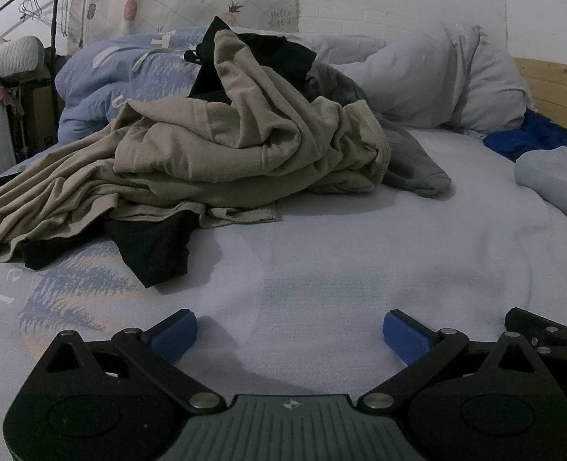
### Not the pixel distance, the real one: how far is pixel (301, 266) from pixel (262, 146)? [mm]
92 mm

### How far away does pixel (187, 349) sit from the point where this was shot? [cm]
11.7 cm

